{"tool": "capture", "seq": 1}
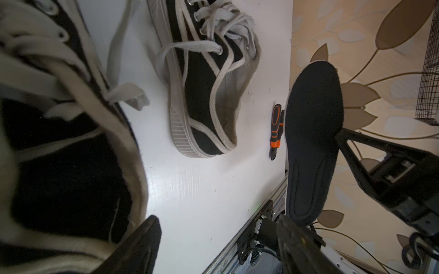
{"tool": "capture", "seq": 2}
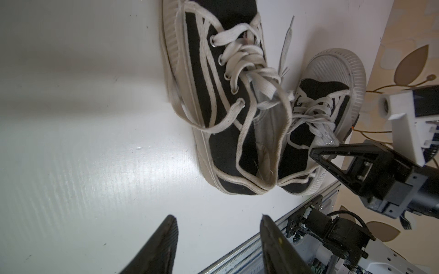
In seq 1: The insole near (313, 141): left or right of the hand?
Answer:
right
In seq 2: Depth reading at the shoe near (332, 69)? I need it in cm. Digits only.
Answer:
24.1
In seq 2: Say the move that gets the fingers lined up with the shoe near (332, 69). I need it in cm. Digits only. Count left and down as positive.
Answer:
(-17.9, -6.8)
